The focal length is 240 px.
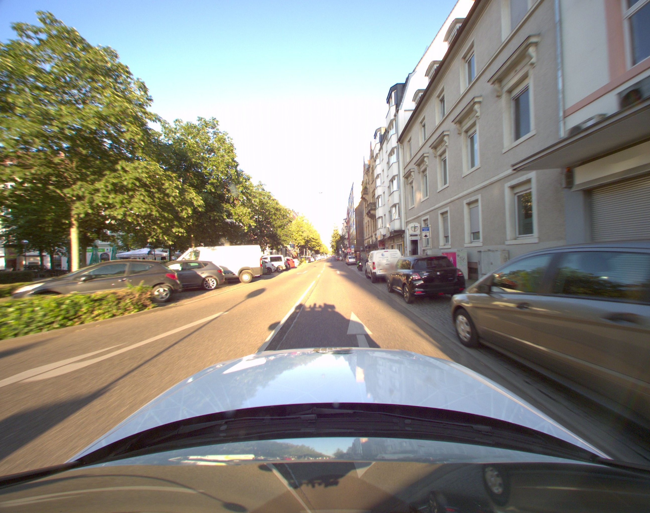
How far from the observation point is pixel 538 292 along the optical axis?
2.59 m

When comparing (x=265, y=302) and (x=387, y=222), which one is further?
(x=387, y=222)

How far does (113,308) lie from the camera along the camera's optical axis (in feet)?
20.0

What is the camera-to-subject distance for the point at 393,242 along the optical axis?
26.9 metres

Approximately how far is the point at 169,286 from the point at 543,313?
32.4ft

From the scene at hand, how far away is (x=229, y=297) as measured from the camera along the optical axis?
31.5ft

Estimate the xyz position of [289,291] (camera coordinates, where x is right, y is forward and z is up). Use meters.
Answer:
(-1.82, 10.93, -1.64)

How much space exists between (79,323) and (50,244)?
34302 millimetres

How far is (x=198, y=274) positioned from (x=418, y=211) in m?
15.6

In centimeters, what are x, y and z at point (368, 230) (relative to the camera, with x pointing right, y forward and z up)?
(729, 4511, 451)

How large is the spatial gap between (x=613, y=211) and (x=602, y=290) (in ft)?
20.0

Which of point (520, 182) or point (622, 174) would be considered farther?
point (520, 182)

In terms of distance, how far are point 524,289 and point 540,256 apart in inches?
17.6

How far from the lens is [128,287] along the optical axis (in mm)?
7733

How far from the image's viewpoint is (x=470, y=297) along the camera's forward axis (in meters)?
3.83

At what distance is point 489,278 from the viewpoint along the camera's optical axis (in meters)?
3.52

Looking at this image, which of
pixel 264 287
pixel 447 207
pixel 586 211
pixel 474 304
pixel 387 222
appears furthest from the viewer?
pixel 387 222

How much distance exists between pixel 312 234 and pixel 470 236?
5965 centimetres

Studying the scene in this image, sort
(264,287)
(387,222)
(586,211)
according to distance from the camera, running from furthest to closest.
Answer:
(387,222), (264,287), (586,211)

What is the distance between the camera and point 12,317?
484cm

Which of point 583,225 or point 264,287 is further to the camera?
point 264,287

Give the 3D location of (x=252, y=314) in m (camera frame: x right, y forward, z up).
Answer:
(-2.07, 6.52, -1.59)

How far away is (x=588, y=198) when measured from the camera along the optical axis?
21.2 feet
